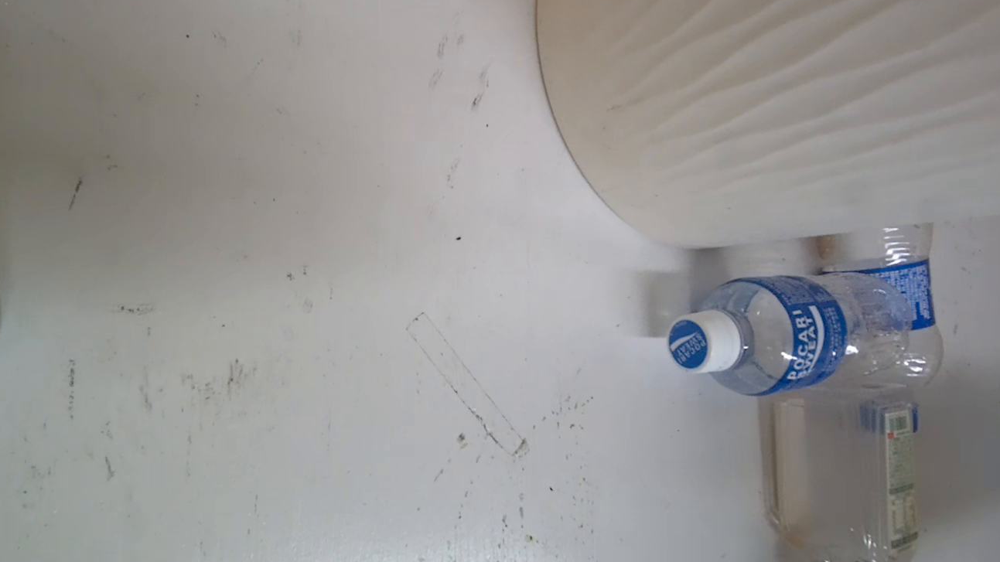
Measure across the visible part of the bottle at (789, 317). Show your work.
Physical size: about 5.7 cm
Edges: (787, 276), (793, 388)
Apparent size = sqrt((793 - 787)^2 + (388 - 276)^2) = 112 px
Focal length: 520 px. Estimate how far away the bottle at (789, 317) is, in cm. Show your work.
Depth = focal length * physical size / apparent size = 520 * 5.7 / 112 = 26.5 cm
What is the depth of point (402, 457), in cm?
23.8
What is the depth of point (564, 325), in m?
0.28
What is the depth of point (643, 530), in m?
0.29
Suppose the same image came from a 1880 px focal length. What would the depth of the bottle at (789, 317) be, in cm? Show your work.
Depth = focal length * physical size / apparent size = 1880 * 5.7 / 112 = 95.7 cm
